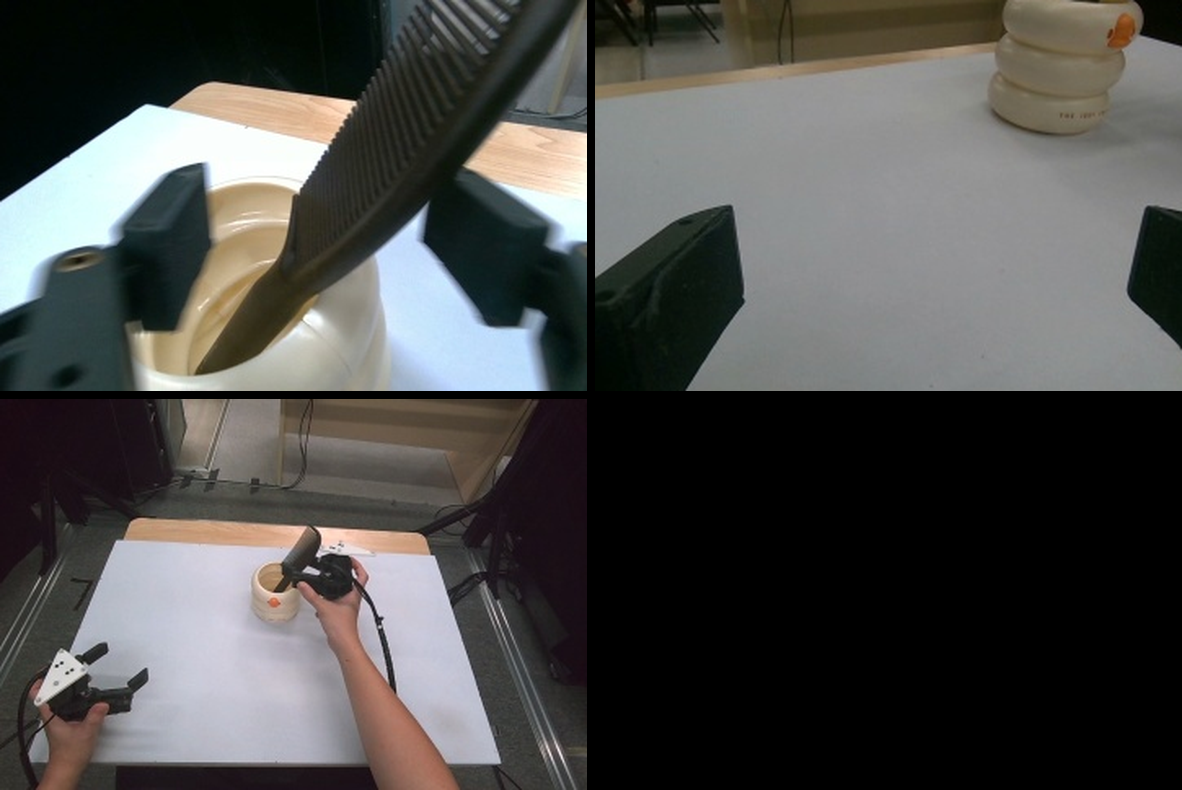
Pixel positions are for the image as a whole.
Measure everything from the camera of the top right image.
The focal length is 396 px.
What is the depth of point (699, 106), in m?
0.340
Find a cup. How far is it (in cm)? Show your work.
Location: (1057, 71)
Edges: (997, 47), (1122, 72)
Size in the image = √((1122 - 997)² + (72 - 47)²) = 127 px
Physical size ≈ 9.8 cm
Depth = focal length · physical size / size in the image = 396 · 9.8 / 127 = 30.6 cm
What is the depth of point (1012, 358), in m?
0.166
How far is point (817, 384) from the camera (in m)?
0.152
